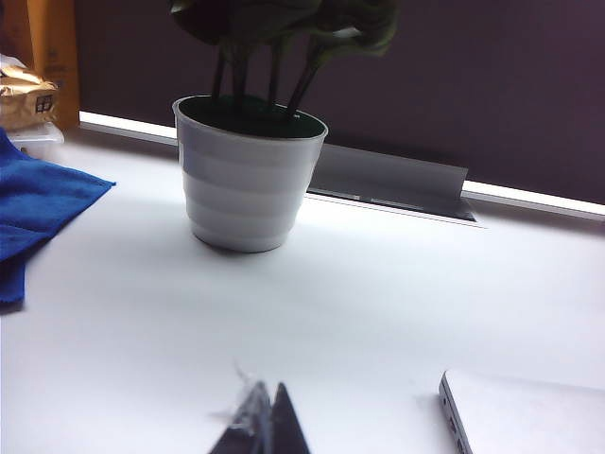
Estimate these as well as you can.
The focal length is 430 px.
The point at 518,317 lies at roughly 43.6 cm from the camera.
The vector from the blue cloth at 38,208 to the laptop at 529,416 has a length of 48.1 cm.
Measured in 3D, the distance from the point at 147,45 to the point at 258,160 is 41.1 cm.
